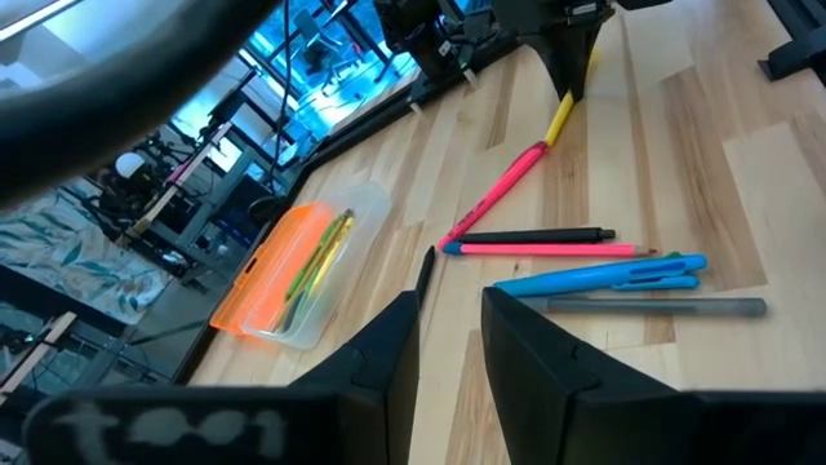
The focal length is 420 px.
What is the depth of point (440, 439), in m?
0.27
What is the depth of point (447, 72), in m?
0.64
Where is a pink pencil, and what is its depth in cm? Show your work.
Pixel: (529, 156)
Endpoints: (439, 248), (544, 142)
Apparent size = √((544 − 439)² + (248 − 142)²) = 149 px
Real size ≈ 13.9 cm
Depth = focal length × real size / apparent size = 420 × 13.9 / 149 = 39.2 cm
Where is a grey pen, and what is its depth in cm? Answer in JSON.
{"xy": [704, 308], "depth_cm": 20.9}
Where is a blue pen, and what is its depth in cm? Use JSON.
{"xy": [658, 273], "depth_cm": 23.1}
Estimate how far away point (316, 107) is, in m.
4.74
